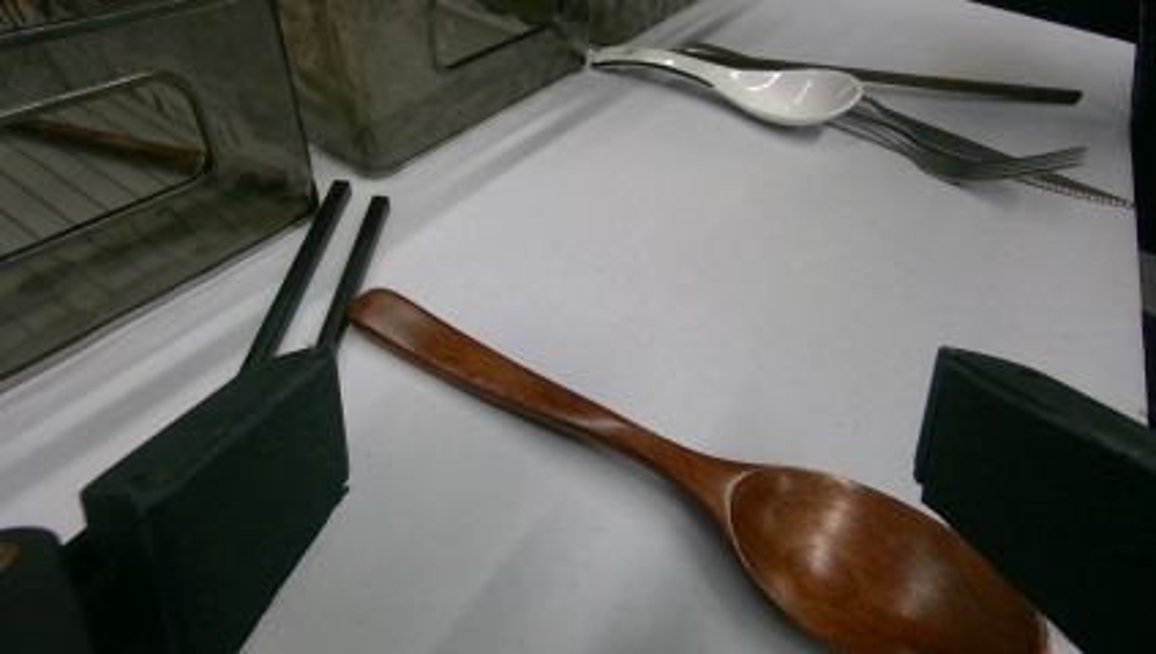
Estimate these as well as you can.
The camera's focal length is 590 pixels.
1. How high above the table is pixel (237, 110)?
46 mm
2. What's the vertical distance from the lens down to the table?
135 mm
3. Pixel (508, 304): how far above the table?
0 mm
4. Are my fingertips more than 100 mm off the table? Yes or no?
no
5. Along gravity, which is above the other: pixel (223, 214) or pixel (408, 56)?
pixel (408, 56)
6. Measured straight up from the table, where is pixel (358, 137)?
16 mm
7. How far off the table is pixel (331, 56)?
45 mm
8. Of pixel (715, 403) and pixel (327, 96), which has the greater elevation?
pixel (327, 96)
